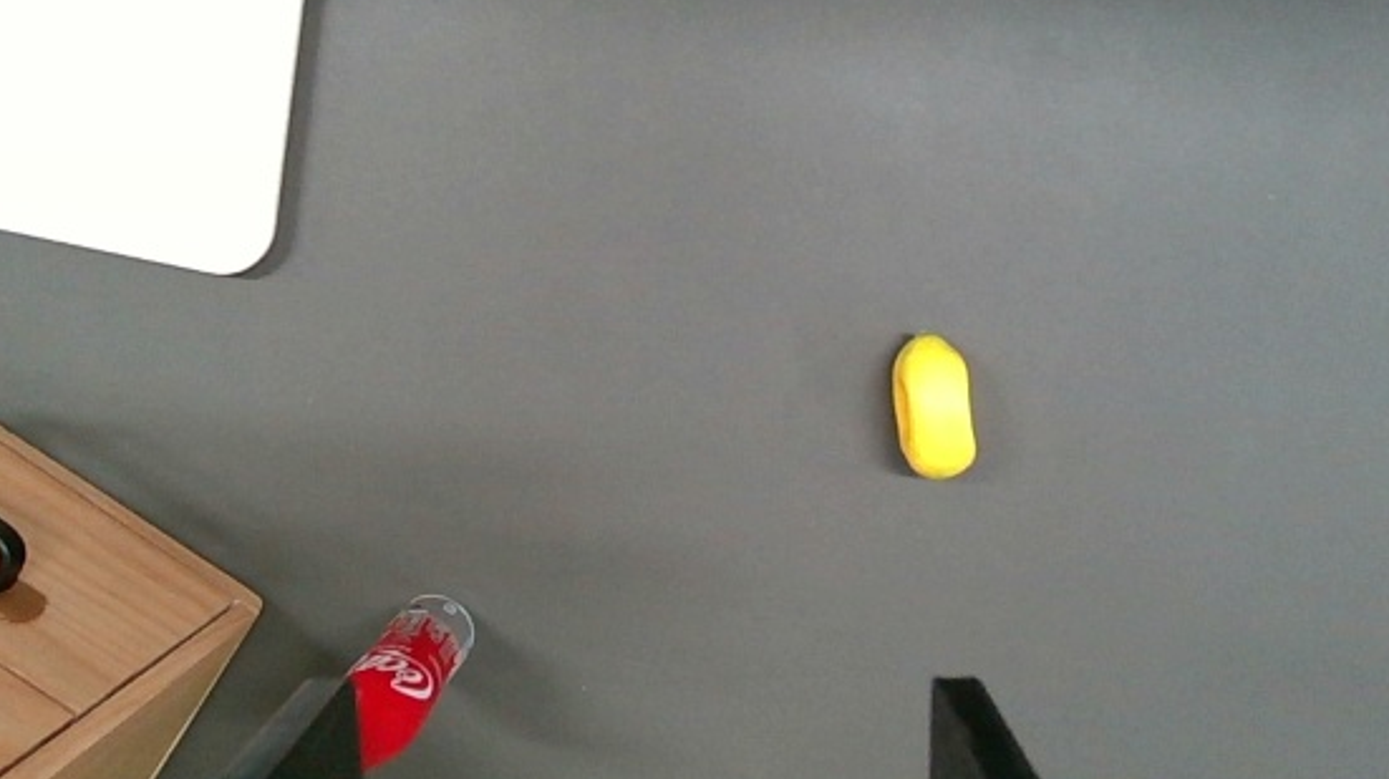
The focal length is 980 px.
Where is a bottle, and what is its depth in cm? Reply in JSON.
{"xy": [399, 679], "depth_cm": 54.4}
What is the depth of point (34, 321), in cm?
62.0
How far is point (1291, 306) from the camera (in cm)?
58.4
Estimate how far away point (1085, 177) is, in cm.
57.6
